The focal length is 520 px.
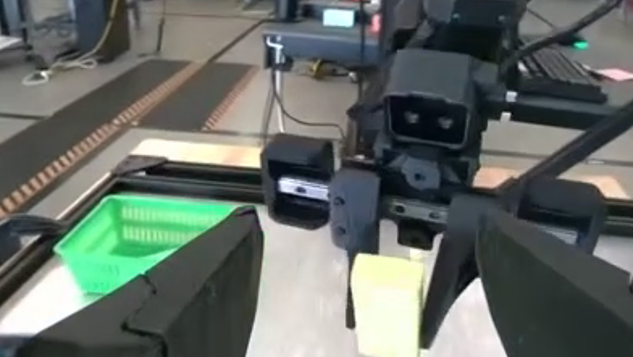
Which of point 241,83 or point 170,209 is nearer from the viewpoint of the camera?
point 170,209

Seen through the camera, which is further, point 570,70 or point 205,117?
point 205,117

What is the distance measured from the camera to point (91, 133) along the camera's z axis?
311.7 cm

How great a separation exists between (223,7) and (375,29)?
16.904 ft

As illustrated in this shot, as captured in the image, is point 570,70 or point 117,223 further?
point 570,70

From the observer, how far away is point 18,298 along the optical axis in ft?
1.781

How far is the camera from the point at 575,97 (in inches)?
36.92

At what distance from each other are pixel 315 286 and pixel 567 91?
65.5cm

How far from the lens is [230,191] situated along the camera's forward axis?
724 mm

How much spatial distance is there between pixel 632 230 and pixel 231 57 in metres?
4.270

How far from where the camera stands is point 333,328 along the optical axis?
0.510 m

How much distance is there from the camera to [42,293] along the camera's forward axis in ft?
1.806

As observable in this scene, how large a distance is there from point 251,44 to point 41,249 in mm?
4580

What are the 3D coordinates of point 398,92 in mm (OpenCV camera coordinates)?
(42, -44, 267)

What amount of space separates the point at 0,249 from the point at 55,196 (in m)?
2.053

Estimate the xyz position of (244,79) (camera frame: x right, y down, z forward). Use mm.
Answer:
(-560, -773, 4051)

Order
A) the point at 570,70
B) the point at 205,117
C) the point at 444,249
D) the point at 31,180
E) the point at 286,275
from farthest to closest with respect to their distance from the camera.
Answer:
the point at 205,117 > the point at 31,180 > the point at 570,70 > the point at 286,275 > the point at 444,249

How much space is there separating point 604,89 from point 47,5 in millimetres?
5023

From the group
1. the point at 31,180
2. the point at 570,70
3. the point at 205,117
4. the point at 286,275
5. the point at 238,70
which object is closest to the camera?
the point at 286,275

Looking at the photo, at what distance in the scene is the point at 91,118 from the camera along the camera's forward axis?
3.294 meters

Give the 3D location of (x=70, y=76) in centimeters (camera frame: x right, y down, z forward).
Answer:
(-192.5, -79.8, 405.0)

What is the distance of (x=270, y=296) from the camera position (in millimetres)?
551

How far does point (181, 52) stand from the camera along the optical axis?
4.642 metres
